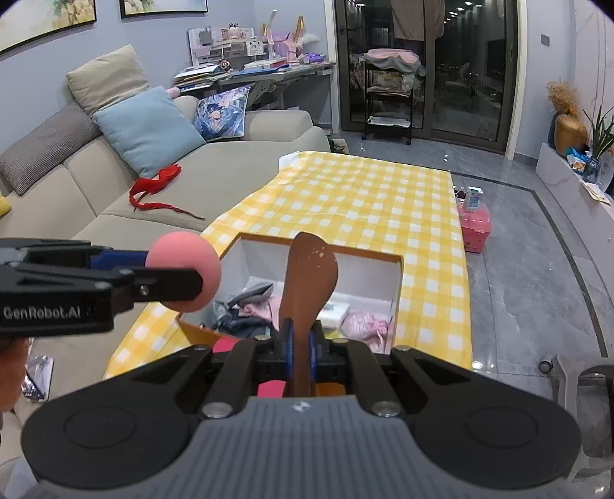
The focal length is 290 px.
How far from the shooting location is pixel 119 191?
1026mm

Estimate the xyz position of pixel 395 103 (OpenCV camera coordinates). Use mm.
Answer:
(827, -1403, 2238)

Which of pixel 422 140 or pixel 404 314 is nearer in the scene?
pixel 404 314

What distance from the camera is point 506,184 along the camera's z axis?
5.399 feet

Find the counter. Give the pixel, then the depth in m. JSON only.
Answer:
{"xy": [365, 200], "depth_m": 0.775}

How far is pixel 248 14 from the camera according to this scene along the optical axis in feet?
5.997

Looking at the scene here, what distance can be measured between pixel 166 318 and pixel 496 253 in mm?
1343

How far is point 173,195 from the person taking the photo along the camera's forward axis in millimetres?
888

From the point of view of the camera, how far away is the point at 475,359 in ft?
2.569

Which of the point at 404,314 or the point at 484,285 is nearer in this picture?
the point at 404,314

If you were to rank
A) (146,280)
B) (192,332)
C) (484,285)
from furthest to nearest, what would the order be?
(484,285) → (192,332) → (146,280)

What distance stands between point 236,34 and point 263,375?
2219 millimetres

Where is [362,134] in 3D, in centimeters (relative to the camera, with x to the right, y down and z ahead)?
(55.3, -116.0, 247.6)

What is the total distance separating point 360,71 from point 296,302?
2.699 m

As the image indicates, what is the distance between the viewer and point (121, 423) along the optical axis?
44 mm

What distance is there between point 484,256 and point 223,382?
1.363 meters

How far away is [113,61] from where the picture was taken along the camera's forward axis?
0.901 meters

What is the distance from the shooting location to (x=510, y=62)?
5.044 feet
